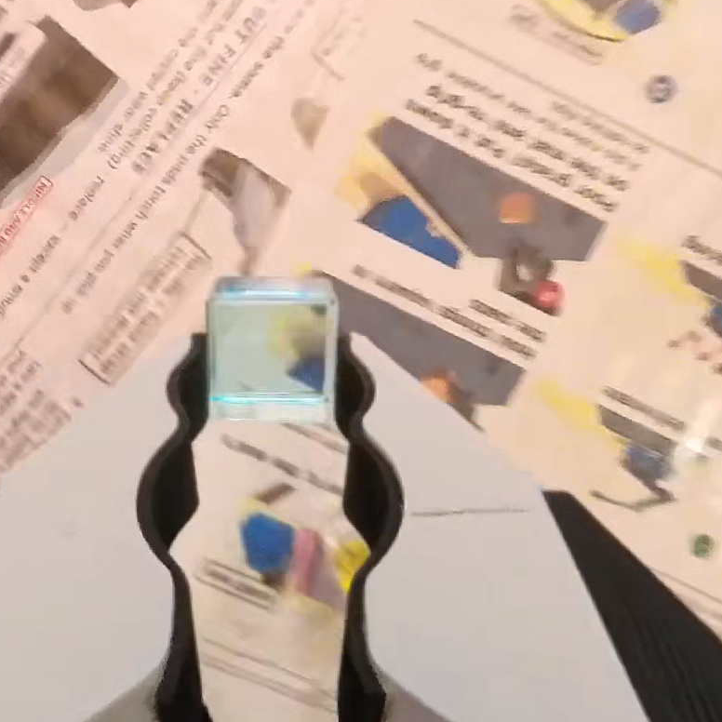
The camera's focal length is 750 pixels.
Q: depth from camera for the surface at (517, 23)
[a] 117.3 cm
[b] 24.3 cm
[c] 53.4 cm
[d] 11.0 cm
A: b
Q: Is the camera closer to the surface at (104, 566) than to the surface at (557, 369)?
[a] Yes
[b] No
A: a
Q: How much distance separates the camera from the surface at (385, 140)?
[a] 24.3 cm
[b] 6.7 cm
[c] 46.2 cm
[d] 12.8 cm
A: a
Q: Is it the case that the surface at (589, 474) is closer to the camera than the surface at (126, 550)?
[a] Yes
[b] No
A: b
Q: So is the surface at (175, 671) further from the camera than 10 cm, would you say?
[a] Yes
[b] No
A: b
